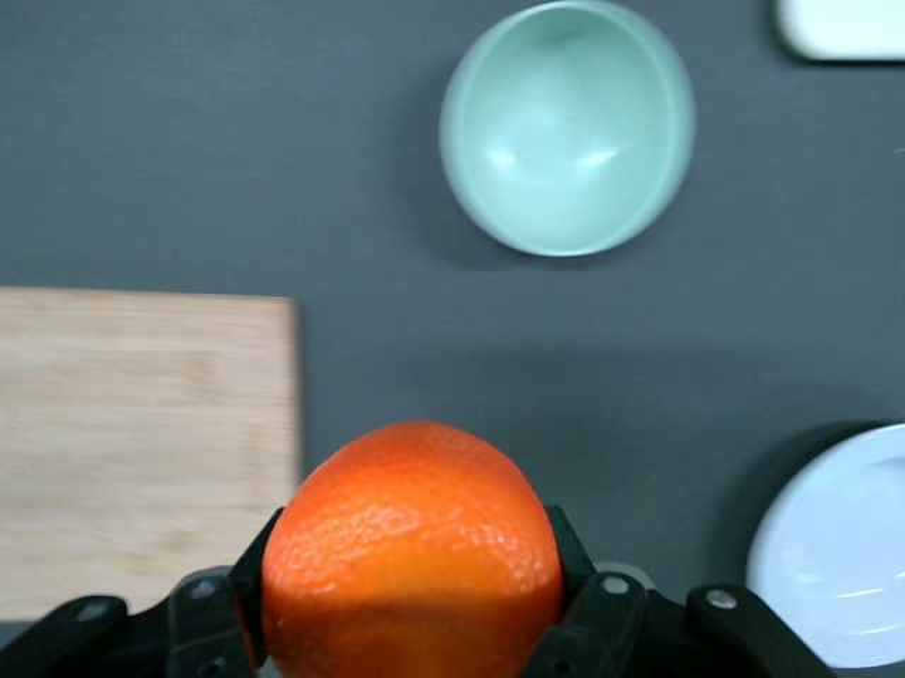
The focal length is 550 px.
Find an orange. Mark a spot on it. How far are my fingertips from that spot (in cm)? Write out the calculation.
Where the fingertips would meet: pixel (422, 551), depth ≈ 16.4 cm
Orange: pixel (410, 565), depth ≈ 11.4 cm
Ahead = object depth − fingertip depth = 11.4 − 16.4 = -5.0 cm
Right of the fingertips ≈ 0.1 cm
Down from the fingertips ≈ -1.6 cm
Total distance = √(ahead² + right² + down²) = √((-5.0)² + 0.1² + (-1.6)²) = 5.3 cm
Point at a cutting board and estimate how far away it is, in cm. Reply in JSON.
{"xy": [152, 448], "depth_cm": 36.9}
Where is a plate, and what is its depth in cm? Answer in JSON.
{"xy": [827, 550], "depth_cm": 43.6}
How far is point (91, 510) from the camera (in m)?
0.377
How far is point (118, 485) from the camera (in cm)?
37.4
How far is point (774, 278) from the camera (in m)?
0.395
